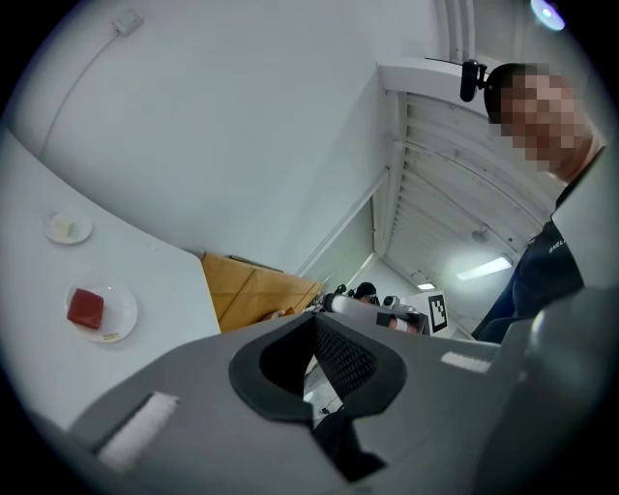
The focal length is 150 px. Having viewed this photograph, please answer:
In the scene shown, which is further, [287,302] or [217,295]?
[287,302]

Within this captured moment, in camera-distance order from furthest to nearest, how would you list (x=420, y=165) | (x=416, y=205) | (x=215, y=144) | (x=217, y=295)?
(x=416, y=205) > (x=420, y=165) > (x=217, y=295) > (x=215, y=144)

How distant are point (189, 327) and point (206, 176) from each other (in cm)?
57.1

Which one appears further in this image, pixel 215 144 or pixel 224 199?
pixel 224 199

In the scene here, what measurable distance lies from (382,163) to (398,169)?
0.271 meters

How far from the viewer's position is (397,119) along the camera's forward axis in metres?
0.938

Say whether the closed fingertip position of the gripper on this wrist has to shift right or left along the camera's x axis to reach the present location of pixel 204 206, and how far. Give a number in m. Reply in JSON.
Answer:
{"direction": "left", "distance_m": 0.505}

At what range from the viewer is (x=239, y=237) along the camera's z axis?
0.823 meters

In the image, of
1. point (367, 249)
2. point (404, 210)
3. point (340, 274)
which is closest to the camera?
point (404, 210)

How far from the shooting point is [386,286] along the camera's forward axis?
4.904 metres

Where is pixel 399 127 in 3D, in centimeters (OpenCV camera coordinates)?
(81.5, -108.4, 101.4)

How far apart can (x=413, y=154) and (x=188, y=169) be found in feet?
6.783

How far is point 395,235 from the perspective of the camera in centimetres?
330.1

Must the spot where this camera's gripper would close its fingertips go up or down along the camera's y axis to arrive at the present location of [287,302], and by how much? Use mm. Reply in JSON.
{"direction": "down", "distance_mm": 689}

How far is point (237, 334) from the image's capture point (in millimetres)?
71

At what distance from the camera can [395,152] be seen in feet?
4.322

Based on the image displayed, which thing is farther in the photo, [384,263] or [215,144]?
[384,263]

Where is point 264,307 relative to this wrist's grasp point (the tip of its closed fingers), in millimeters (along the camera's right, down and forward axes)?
(-503, 620, 1307)

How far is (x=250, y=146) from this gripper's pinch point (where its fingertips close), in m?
0.728

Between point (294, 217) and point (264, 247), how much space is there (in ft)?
1.017

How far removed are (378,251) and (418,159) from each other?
12.110 ft

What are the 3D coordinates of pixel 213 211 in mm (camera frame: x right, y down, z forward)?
(-479, -158, 623)

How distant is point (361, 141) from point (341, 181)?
0.371 meters

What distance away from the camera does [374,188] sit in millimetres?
1598

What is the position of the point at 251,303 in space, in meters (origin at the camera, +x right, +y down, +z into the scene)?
(-0.533, 0.530, 1.195)

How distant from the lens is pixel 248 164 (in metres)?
0.608

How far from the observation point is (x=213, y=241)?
27.98 inches
